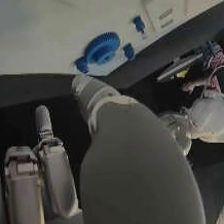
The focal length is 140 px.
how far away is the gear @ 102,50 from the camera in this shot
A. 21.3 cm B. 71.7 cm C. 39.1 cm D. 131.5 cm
A
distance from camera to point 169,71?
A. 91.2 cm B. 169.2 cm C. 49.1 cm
B
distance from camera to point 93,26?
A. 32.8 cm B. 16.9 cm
B
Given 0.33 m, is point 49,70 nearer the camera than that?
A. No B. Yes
B
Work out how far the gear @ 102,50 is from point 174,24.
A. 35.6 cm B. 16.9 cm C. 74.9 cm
B
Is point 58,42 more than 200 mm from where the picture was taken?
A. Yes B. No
B
